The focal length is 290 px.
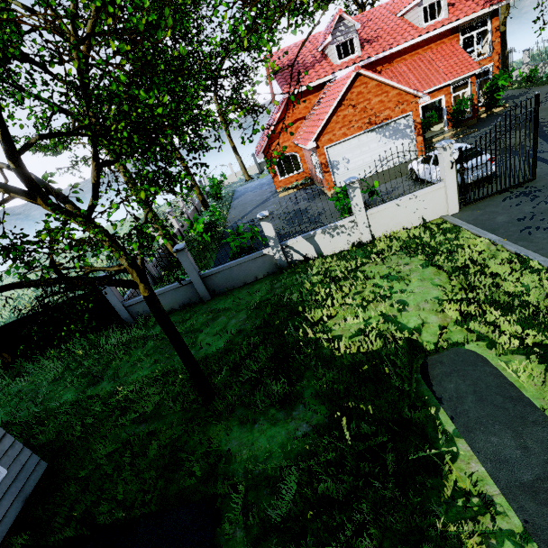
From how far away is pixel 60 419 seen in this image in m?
8.05

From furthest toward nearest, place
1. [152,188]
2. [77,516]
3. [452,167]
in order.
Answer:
[452,167] → [77,516] → [152,188]

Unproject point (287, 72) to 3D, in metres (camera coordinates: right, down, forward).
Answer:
(0.96, -14.70, 20.83)

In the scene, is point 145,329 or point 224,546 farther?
point 145,329

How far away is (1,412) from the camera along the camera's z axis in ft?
32.0

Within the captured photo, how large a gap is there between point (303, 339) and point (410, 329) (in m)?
2.46

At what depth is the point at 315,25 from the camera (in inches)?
213

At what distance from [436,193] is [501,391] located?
25.0 feet

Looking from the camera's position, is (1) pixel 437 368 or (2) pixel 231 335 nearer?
(1) pixel 437 368

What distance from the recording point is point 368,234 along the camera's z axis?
10.7 meters

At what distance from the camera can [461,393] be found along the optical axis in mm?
5040

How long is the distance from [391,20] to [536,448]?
27.1m

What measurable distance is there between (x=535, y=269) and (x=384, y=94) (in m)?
12.8

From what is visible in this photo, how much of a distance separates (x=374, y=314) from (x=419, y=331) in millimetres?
1128

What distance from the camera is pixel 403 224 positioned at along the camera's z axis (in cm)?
1076

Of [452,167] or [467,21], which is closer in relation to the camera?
[452,167]

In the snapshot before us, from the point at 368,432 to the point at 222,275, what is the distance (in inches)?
304

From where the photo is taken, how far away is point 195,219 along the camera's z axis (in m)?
16.4

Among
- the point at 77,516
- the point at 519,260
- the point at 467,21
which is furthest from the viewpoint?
the point at 467,21

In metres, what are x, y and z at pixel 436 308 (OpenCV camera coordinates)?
(3.84, 0.82, 6.77)

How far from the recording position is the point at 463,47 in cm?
2239

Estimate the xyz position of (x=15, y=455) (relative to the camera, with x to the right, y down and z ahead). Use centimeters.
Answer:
(-537, 377, 612)

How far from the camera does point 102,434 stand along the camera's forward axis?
7.08 meters
